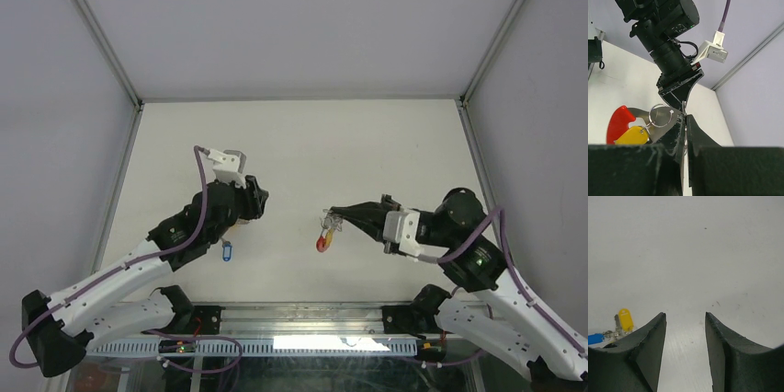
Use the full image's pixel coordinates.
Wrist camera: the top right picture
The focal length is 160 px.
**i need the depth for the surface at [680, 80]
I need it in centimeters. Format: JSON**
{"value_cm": 31.5}

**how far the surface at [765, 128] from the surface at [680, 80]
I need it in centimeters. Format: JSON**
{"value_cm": 60.1}

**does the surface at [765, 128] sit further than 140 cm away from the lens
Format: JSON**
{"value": false}

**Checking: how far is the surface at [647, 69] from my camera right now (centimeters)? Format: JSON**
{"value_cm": 75.7}

